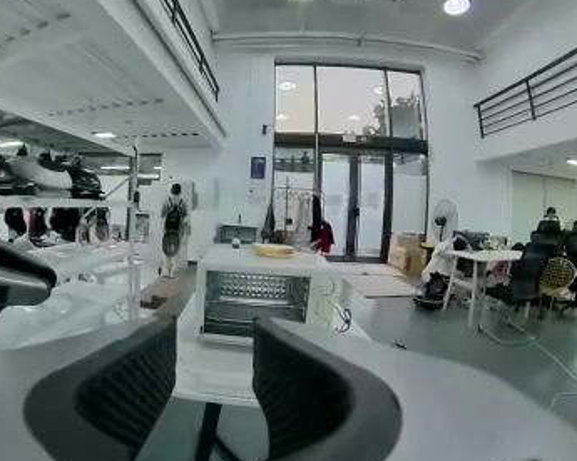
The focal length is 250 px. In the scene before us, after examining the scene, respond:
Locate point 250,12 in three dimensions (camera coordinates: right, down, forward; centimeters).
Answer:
(-56.1, -483.2, 437.5)

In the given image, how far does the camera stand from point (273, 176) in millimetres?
5151

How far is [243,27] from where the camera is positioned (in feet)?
14.573

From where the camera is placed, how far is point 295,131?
5221 millimetres

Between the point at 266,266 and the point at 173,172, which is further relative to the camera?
the point at 173,172

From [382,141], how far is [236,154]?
10.480 ft

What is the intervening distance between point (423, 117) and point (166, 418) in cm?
685.8

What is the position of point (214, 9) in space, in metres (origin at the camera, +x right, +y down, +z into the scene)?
(-1.129, -4.160, 3.517)

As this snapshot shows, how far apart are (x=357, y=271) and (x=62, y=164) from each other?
15.985ft

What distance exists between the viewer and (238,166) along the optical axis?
16.092 ft

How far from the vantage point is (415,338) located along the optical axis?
8.030 ft

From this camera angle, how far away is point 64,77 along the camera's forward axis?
5.710 feet

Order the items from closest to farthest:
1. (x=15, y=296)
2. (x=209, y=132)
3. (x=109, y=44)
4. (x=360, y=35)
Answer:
(x=15, y=296)
(x=109, y=44)
(x=209, y=132)
(x=360, y=35)

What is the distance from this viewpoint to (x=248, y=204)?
4998 mm

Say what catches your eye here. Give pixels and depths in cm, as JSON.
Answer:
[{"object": "oven", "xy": [258, 296], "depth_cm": 99.3}]

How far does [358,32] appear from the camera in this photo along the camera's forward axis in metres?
4.618

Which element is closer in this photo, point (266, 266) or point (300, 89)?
point (266, 266)

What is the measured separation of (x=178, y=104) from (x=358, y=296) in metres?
3.505
